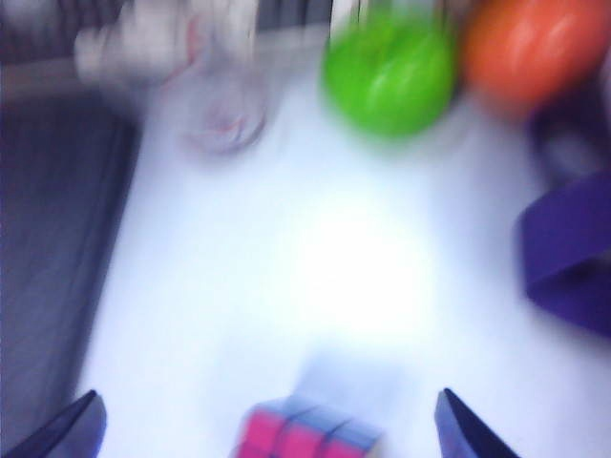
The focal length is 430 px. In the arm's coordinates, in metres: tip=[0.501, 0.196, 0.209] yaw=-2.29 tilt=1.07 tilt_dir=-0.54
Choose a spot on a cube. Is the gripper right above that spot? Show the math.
Cube: at (311, 434)
Going straight down, the gripper lands at: (392, 438)
Gap right in the image ~ -0.027 m
Gap up in the image ~ -0.001 m
Image right, in the arm's axes = (cos(yaw), sin(yaw)) = (cos(-2.29), sin(-2.29)) = (-0.659, -0.752)
Image up, in the arm's axes = (-sin(yaw), cos(yaw)) = (0.752, -0.659)
Move = gap right * image right + gap up * image up = -0.027 * (-0.659, -0.752) + (-0.001) * (0.752, -0.659) = (0.017, 0.021) m
Target = tip + move = (0.501, 0.196) + (0.017, 0.021) = (0.518, 0.217) m
Distance to move = sqrt(0.017**2 + 0.021**2) = 0.027 m
Lined up (within 0.02 m)? 0.027 >= 0.02, so no
